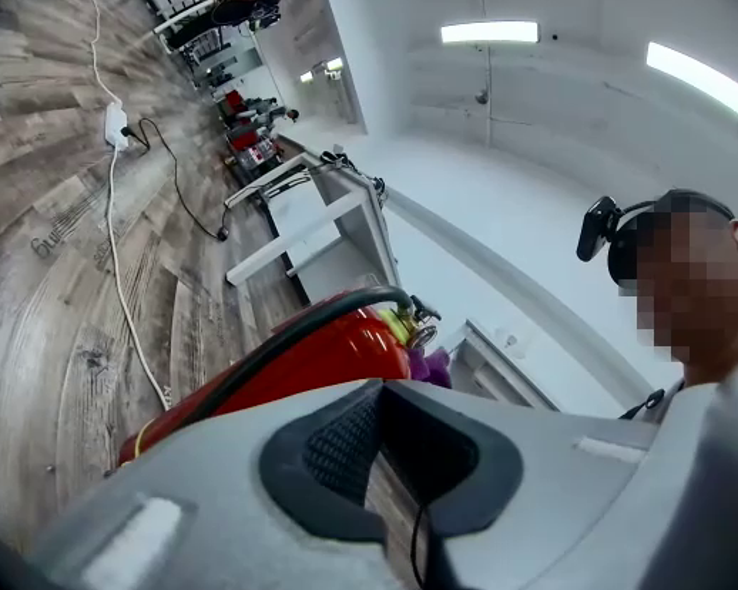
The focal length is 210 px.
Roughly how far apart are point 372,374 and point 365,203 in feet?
2.817

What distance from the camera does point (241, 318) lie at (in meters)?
0.761

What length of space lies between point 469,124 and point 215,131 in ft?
11.792

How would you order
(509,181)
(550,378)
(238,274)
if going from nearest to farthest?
(238,274) < (550,378) < (509,181)

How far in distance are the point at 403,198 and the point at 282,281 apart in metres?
1.449

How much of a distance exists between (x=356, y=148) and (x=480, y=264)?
9.047ft

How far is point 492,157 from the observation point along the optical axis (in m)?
2.090

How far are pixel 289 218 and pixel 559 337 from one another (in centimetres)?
306.6

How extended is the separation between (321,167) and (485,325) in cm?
139.9

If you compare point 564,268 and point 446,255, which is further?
point 446,255

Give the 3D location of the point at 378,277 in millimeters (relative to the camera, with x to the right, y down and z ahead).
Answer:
(76, -146, 1757)

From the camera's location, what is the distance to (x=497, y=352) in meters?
0.752

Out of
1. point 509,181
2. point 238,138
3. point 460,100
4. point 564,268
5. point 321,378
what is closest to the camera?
point 321,378

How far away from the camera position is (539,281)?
1218mm

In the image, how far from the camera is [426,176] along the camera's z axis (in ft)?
7.122

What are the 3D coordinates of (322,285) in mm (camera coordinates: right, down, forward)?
(-411, -80, 1897)

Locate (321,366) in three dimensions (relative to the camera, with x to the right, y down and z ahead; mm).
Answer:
(-38, 58, 168)

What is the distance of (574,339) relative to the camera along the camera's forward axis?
1053mm

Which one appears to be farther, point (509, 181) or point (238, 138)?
point (238, 138)

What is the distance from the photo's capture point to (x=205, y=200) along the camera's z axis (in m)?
0.994

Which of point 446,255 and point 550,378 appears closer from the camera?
point 550,378

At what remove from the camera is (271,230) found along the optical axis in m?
2.674

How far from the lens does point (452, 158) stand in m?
2.249
